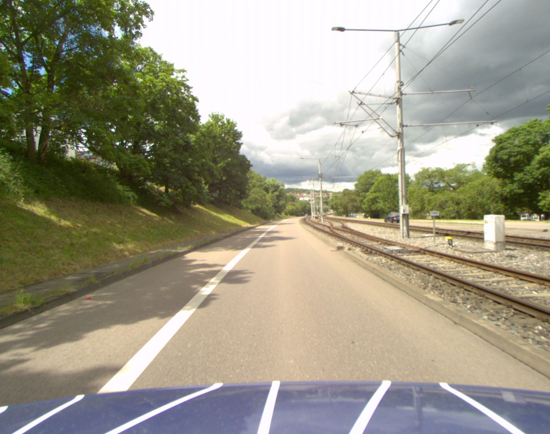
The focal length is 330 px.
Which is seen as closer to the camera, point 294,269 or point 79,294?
point 79,294

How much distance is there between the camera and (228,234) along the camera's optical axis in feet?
88.1

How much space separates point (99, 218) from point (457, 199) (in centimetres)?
5177

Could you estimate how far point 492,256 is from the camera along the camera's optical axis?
33.5 ft

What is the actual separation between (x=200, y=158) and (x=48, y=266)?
62.7 feet

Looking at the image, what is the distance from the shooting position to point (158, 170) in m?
26.5

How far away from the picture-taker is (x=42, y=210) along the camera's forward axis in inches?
511

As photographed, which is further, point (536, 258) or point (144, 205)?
point (144, 205)

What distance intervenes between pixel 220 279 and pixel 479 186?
5341 centimetres

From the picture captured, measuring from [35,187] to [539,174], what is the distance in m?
61.4

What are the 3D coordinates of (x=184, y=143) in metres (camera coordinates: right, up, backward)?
(-7.33, 5.91, -26.44)

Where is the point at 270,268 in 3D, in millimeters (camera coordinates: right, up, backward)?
(-154, -1607, -10204)

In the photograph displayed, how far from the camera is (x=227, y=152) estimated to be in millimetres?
52270

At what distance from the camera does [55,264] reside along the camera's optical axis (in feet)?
29.8

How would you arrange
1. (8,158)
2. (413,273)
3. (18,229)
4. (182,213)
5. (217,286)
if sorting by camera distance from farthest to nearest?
(182,213), (8,158), (18,229), (413,273), (217,286)

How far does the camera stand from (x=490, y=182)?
49.4 m

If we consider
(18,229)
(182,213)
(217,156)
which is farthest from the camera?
(217,156)

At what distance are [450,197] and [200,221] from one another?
4109cm

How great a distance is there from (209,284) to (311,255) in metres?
5.94

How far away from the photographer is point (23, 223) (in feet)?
35.6

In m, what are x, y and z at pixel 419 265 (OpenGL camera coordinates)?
(4.37, -1.47, -9.89)

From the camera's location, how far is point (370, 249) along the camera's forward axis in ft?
43.5

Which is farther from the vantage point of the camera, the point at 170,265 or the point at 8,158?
the point at 8,158
